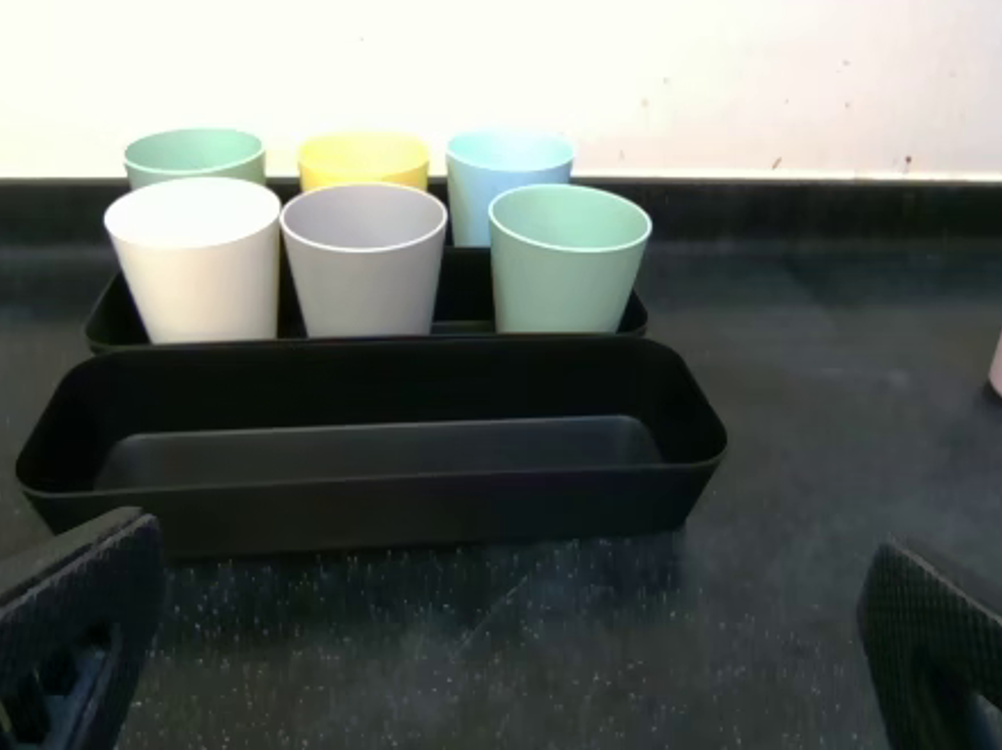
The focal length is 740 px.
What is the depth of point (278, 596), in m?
0.26
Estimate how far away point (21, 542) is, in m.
0.28
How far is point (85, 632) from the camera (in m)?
0.09
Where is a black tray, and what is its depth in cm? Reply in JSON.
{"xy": [369, 453], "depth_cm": 32.5}
